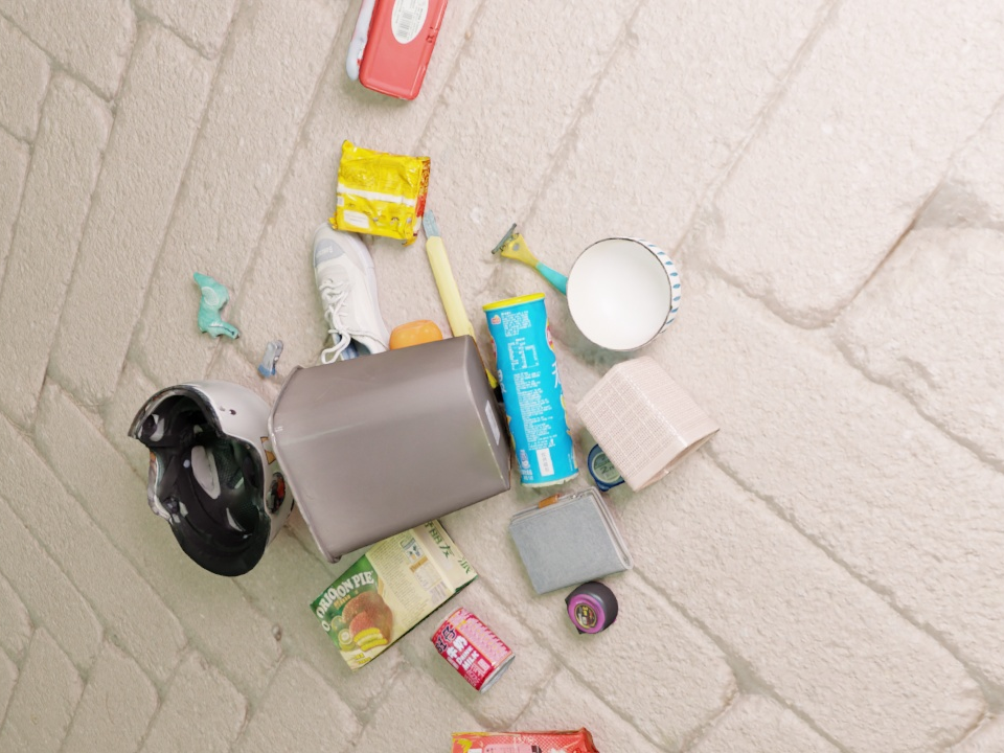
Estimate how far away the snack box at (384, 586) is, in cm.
127.5
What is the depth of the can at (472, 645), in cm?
121.0
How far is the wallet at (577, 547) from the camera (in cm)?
111.2
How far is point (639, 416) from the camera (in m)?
0.956
